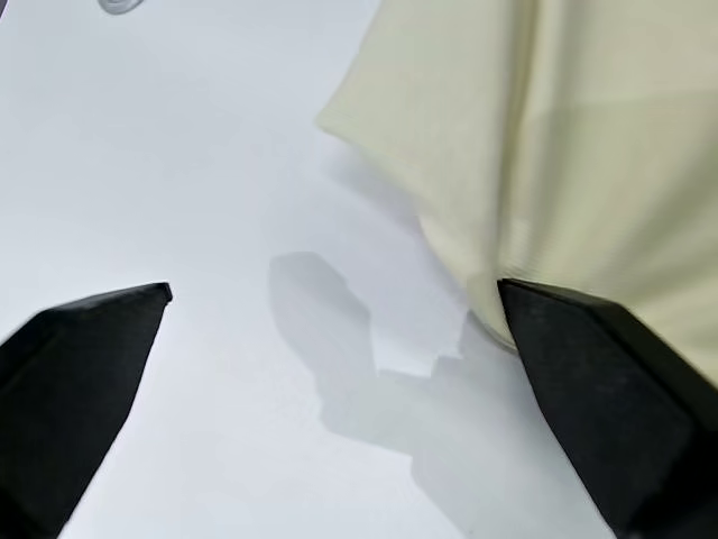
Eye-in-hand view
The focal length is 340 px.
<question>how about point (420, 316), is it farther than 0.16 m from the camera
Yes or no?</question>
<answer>no</answer>
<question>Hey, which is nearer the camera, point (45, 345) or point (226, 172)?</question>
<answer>point (45, 345)</answer>
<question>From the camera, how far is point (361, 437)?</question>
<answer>0.116 m</answer>
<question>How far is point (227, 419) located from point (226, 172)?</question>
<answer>0.106 m</answer>
